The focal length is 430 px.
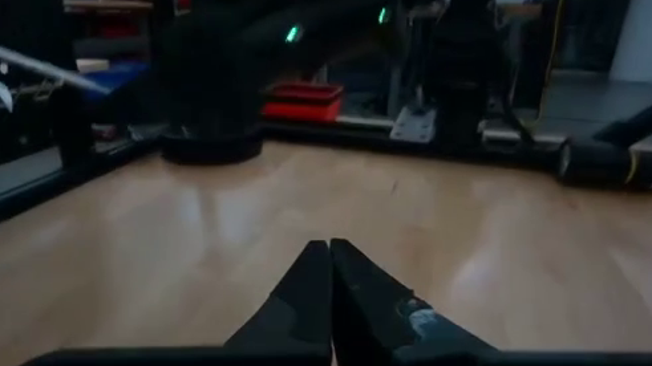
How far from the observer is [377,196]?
1.410 feet

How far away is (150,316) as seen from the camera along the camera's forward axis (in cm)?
24.6

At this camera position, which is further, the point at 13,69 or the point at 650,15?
the point at 650,15

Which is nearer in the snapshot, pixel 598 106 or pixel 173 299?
pixel 173 299

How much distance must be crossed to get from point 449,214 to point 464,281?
0.110 metres

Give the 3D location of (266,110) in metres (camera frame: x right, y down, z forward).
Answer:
(-0.092, -0.111, 0.654)

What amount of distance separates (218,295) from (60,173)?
0.254 m

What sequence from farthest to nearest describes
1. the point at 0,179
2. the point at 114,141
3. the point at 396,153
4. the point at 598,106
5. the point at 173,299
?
the point at 598,106 → the point at 396,153 → the point at 114,141 → the point at 0,179 → the point at 173,299

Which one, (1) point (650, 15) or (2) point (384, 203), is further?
(1) point (650, 15)

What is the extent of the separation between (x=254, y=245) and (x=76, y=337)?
139mm

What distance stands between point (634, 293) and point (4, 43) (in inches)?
20.63

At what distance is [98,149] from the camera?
1.536 feet

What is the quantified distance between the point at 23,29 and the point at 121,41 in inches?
135.77

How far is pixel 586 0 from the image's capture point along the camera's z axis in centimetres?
456.5

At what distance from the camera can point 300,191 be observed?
1.428 ft

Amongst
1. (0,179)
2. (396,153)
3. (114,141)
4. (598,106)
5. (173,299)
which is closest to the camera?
(173,299)

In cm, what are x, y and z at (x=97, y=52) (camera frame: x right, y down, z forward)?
(-181.4, -104.0, 326.4)

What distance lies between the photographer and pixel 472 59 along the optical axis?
493mm

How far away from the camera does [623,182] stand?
469 millimetres

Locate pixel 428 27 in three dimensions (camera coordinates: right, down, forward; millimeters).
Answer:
(116, -179, 505)

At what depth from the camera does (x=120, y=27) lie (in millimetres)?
3372

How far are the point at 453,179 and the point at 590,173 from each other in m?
0.136

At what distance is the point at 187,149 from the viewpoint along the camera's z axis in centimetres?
48.9
